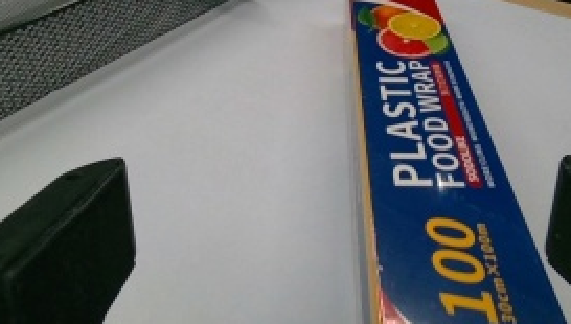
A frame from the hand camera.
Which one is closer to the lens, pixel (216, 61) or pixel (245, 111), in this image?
pixel (245, 111)

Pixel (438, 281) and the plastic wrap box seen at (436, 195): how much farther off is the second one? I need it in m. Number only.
0.024

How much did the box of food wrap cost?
The photo doesn't show a price, so I can't tell.

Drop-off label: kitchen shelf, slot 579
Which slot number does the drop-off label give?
The label gives slot 579.

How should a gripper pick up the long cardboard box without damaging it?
Grip it gently across its narrow width near the middle, so it stays balanced and the cardboard isn't crushed.

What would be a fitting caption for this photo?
Food wrap box between gripper fingers

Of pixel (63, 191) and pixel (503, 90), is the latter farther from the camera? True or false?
true

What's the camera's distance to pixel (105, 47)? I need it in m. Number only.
0.306

